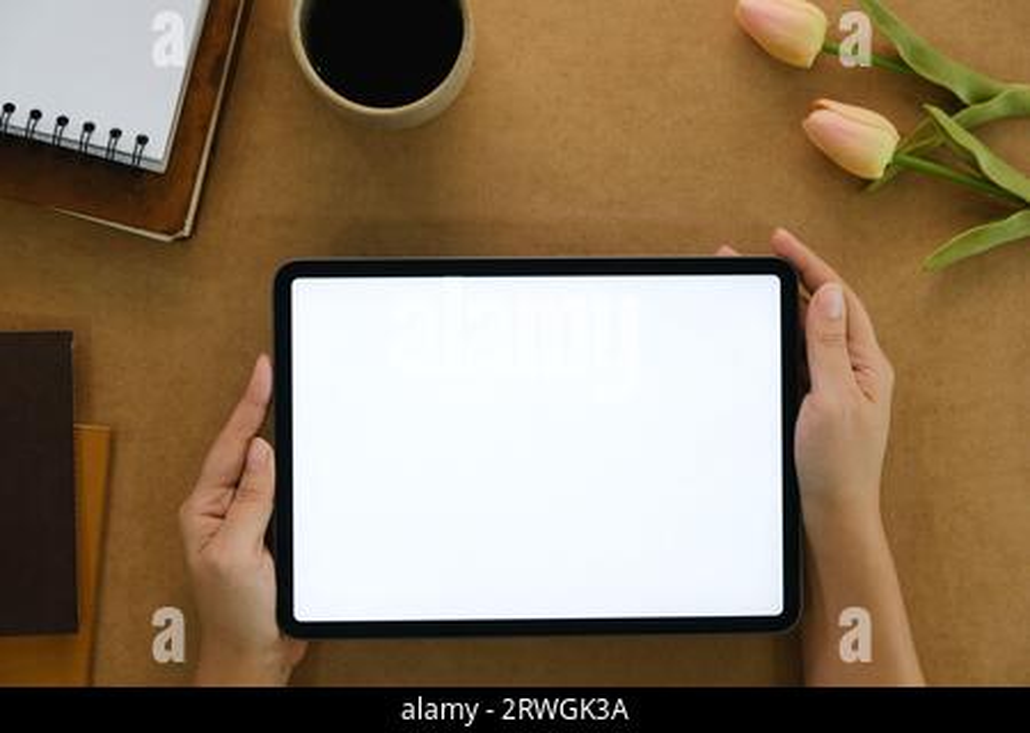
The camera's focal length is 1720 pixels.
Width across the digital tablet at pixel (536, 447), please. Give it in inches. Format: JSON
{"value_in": 9.9}

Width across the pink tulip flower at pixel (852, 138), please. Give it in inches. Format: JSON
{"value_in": 1.2}

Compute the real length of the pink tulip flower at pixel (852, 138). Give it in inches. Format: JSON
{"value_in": 1.8}

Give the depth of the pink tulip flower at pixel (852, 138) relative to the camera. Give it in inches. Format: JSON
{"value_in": 33.8}

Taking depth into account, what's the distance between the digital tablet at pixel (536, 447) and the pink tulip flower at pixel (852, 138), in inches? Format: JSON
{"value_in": 8.7}

